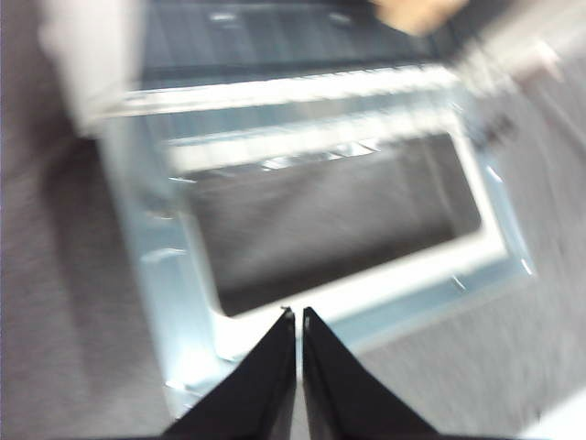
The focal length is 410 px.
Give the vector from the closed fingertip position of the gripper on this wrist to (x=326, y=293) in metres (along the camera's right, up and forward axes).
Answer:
(0.016, -0.018, 0.144)

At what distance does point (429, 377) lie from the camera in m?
0.33

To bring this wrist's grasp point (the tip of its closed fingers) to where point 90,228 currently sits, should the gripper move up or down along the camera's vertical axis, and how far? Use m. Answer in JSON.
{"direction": "up", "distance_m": 0.025}

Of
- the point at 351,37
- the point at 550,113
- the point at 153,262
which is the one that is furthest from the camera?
the point at 550,113

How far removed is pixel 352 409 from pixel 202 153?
0.780 ft

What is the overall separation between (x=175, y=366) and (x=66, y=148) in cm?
15.3

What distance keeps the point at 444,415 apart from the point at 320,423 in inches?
11.55

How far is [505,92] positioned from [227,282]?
1.213ft

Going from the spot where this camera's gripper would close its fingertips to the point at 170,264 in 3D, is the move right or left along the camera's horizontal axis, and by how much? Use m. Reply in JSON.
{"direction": "left", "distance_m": 0.072}

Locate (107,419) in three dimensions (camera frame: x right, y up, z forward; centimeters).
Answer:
(-11.0, -11.3, 23.8)

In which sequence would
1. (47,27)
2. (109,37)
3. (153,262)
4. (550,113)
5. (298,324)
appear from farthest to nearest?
(550,113), (47,27), (153,262), (109,37), (298,324)

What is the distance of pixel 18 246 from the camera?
240 mm

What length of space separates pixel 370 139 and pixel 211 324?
0.21m

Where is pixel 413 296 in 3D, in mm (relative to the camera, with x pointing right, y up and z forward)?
(80, -53, 292)

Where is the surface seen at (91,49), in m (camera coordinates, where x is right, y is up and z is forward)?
(-0.086, 0.070, 0.173)

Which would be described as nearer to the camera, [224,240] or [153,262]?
[153,262]

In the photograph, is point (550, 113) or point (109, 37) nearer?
point (109, 37)

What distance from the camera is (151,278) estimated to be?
0.22 meters

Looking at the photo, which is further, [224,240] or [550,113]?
[550,113]

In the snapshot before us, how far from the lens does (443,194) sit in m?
0.38

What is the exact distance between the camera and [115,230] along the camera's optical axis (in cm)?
26.2

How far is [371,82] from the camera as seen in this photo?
0.33 metres

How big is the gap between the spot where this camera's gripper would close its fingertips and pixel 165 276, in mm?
126

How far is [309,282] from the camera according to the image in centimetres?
30.6

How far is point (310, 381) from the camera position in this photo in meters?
0.09

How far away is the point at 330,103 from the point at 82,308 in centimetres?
22.5

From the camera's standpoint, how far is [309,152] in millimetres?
333
